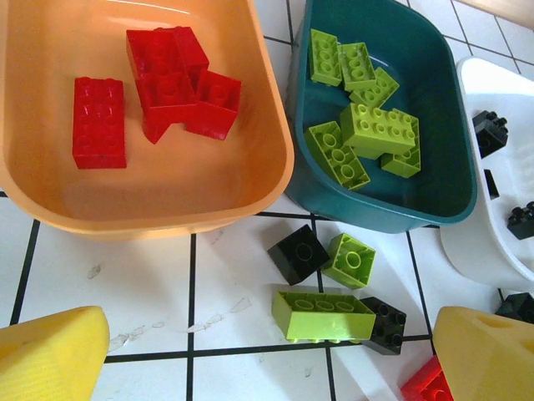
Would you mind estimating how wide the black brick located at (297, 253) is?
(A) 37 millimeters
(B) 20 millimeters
(A)
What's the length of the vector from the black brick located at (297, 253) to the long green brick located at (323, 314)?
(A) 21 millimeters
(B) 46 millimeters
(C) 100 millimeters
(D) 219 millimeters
(B)
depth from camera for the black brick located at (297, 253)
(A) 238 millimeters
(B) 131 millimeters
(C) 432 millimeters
(A)
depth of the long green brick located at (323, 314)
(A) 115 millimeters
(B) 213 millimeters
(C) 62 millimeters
(B)
